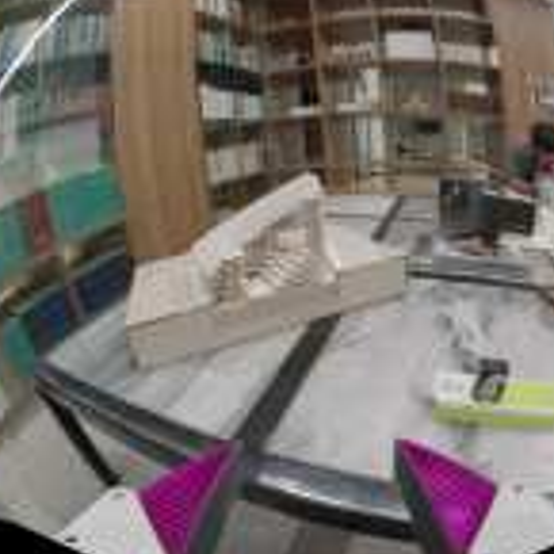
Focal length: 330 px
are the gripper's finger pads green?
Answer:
No, they're magenta.
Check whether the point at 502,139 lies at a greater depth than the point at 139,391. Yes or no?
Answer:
Yes
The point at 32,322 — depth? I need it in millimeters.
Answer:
1138
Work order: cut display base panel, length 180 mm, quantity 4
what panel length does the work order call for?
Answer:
The work order calls for a panel length of 180 mm.
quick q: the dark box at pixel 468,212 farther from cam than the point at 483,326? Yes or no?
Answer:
Yes
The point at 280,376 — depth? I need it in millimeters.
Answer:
480
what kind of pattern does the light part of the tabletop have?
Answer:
It has a grey, marble-like veined pattern.
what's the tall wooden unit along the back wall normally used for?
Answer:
It's normally used for storing and displaying books and other items.
